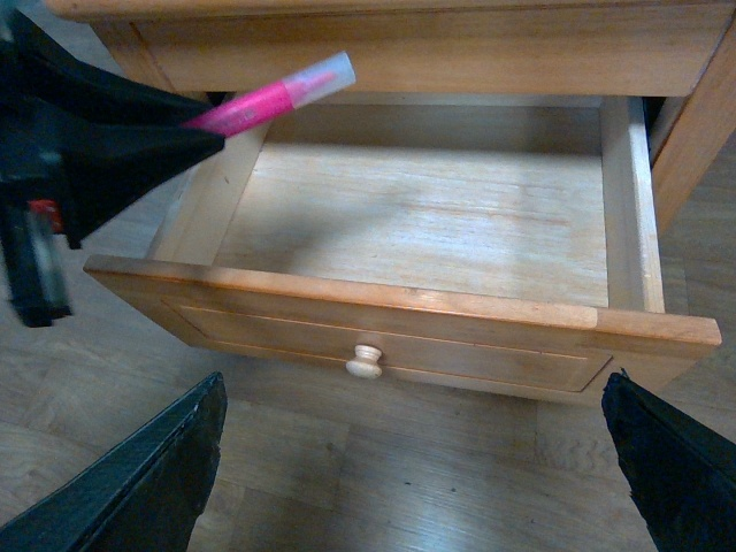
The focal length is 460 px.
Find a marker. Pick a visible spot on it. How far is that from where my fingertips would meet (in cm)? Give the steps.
Where the fingertips would meet: pixel (404, 384), depth ≈ 10.0 cm
Marker: pixel (270, 97), depth ≈ 22.8 cm
Forward = object depth - fingertip depth = 22.8 - 10.0 = 12.8 cm
Right of the fingertips ≈ -5.7 cm
Down from the fingertips ≈ -11.5 cm
Distance = sqrt(forward^2 + right^2 + down^2) = sqrt(12.8^2 + (-5.7)^2 + (-11.5)^2) = 18.1 cm
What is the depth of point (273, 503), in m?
0.585
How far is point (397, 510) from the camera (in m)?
0.558
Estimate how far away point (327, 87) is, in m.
0.232
